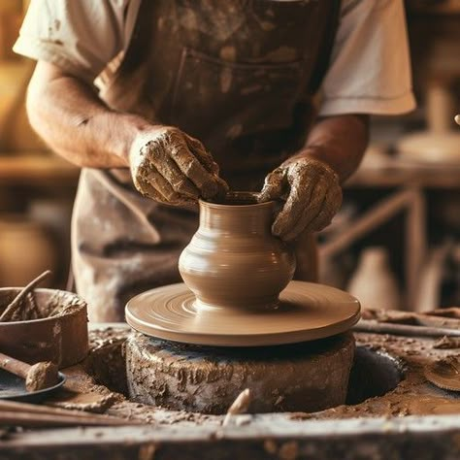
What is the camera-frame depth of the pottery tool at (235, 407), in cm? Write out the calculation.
Opposite edges: (246, 388), (227, 425)
Real size parallel to the image plane ≈ 4.6 cm
Size in pixels = √((246 - 227)² + (425 - 388)²) = 42 px
Focal length ≈ 1130 px
Depth = focal length · real size / size in pixels = 1130 · 4.6 / 42 = 123.8 cm
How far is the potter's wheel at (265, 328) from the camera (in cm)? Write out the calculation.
Opposite edges: (125, 318), (359, 312)
Real size parallel to the image plane ≈ 29.1 cm
Size in pixels = √((359 - 125)² + (318 - 312)²) = 234 px
Depth = focal length · real size / size in pixels = 1130 · 29.1 / 234 = 140.5 cm
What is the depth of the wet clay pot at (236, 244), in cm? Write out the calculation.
Opposite edges: (236, 192), (236, 309)
Real size parallel to the image plane ≈ 14.6 cm
Size in pixels = 309 - 192 = 117 px
Depth = focal length · real size / size in pixels = 1130 · 14.6 / 117 = 141.0 cm
